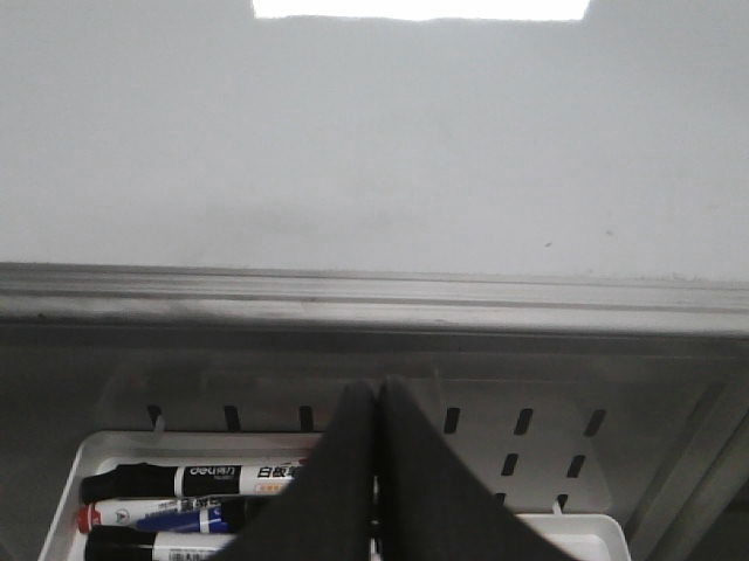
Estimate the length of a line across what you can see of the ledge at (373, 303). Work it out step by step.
Actual size ≈ 1.7 cm
Edge pixels: (373, 325), (375, 275)
Size in the image = √((375 − 373)² + (325 − 275)²) = 50 px
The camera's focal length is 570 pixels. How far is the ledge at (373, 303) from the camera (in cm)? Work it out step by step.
Depth = focal length × actual size ÷ size in the image = 570 × 1.7 ÷ 50 = 19.4 cm
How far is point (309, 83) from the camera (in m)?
0.201
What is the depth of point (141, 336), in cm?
19.8
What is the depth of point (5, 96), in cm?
19.7
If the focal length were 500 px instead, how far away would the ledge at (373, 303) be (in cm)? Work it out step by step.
Depth = focal length × actual size ÷ size in the image = 500 × 1.7 ÷ 50 = 17.0 cm
